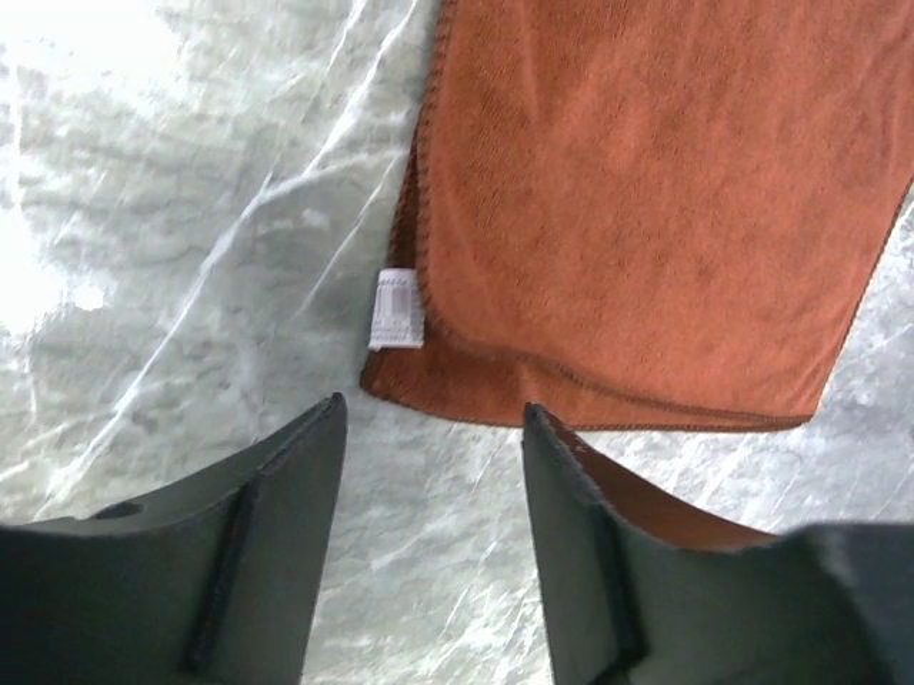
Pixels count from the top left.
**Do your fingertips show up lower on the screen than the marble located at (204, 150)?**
Yes.

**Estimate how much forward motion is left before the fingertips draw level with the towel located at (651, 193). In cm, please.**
Around 10.6 centimeters forward.

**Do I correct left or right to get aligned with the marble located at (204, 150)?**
Left, I think.

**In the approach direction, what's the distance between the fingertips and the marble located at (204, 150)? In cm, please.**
The marble located at (204, 150): 5.5 centimeters.

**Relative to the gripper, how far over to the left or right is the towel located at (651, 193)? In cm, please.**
8.2 centimeters to the right, roughly.

